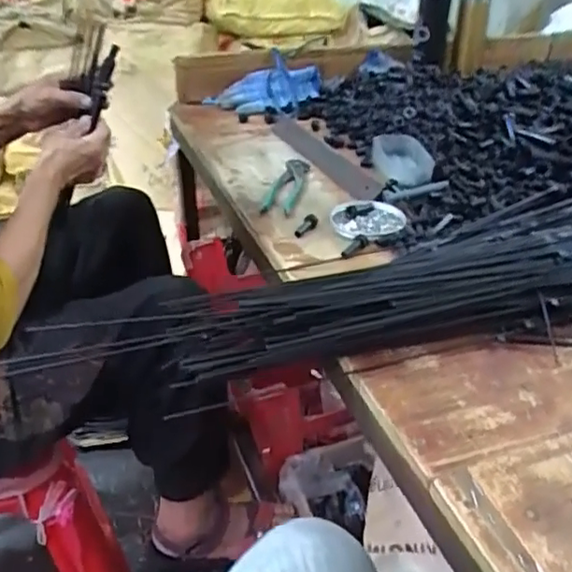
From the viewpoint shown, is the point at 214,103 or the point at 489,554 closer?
the point at 489,554

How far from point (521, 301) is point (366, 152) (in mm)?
435

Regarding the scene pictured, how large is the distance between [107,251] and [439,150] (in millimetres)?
671

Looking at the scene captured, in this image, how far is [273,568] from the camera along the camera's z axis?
456 millimetres

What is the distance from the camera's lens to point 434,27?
1141 millimetres

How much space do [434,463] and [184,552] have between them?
635 millimetres

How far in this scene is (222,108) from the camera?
1148 millimetres

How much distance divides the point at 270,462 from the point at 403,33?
151.3cm

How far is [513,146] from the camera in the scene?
2.992ft

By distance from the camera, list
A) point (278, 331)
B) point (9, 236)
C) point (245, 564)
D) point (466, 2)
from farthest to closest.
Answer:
point (466, 2)
point (9, 236)
point (278, 331)
point (245, 564)

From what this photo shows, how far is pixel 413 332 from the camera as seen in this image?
21.61 inches

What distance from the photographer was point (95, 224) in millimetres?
1150

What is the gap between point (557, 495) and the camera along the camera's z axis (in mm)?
431

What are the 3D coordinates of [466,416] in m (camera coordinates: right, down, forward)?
(0.145, 0.104, 0.494)

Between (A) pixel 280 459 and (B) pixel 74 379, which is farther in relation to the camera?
(A) pixel 280 459

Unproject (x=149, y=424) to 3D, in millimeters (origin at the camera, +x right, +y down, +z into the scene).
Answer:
(-189, 191, 850)

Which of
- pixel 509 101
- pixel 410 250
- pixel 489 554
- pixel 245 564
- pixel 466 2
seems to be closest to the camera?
pixel 489 554

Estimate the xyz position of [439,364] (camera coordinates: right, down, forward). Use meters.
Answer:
(0.137, 0.069, 0.549)

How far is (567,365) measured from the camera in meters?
0.54

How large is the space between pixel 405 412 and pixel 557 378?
5.61 inches

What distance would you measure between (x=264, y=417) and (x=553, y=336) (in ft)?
1.87

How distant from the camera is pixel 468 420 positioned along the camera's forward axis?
49.0 centimetres
